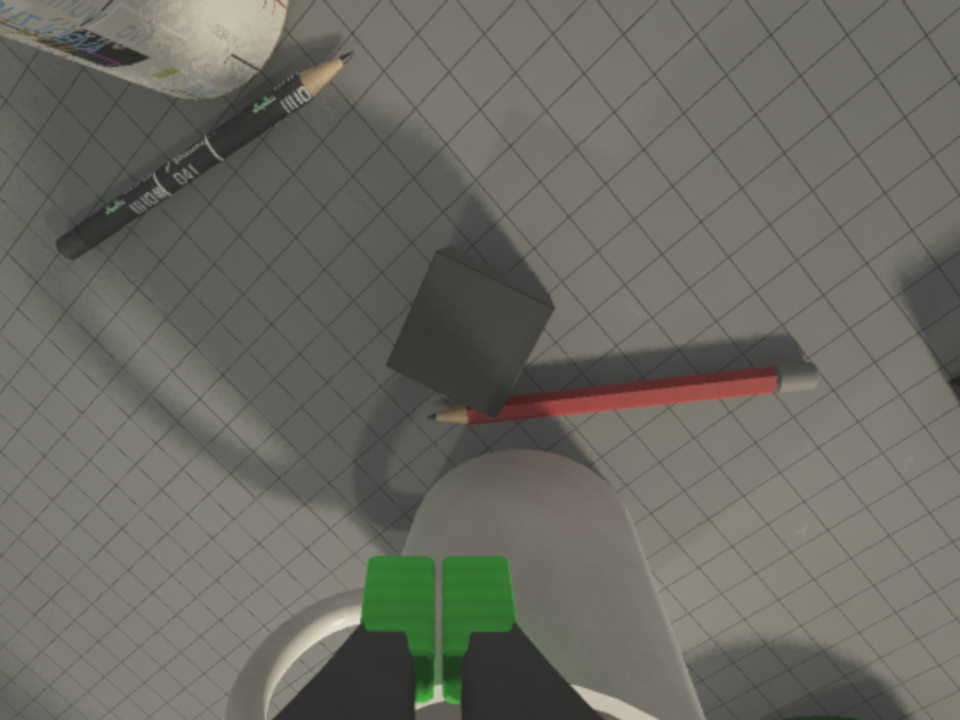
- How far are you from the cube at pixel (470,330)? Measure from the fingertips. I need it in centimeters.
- About 6.8 cm from the cube at pixel (470,330).
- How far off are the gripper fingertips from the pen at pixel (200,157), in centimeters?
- Roughly 13.3 cm.
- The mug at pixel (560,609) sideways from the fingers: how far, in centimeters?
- Roughly 2.2 cm right.
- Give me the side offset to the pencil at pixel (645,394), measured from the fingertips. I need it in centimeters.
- Should be 5.6 cm right.
